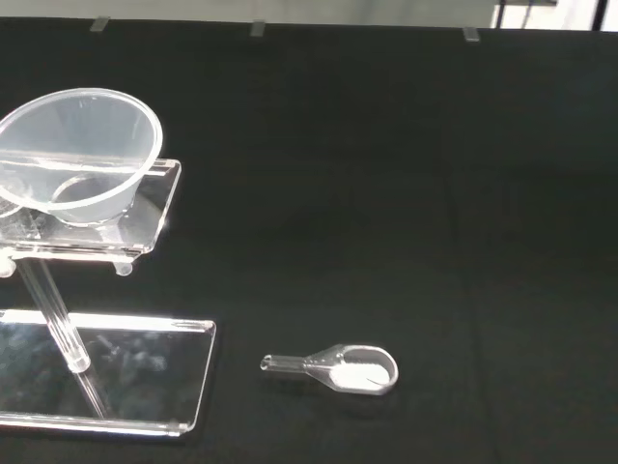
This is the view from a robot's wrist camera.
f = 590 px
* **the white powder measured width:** 0.02 m
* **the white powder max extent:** 0.05 m
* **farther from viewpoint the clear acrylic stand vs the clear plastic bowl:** the clear acrylic stand
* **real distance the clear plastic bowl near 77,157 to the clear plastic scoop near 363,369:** 0.26 m
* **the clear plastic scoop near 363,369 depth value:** 0.46 m
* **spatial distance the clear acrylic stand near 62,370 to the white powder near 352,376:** 0.23 m
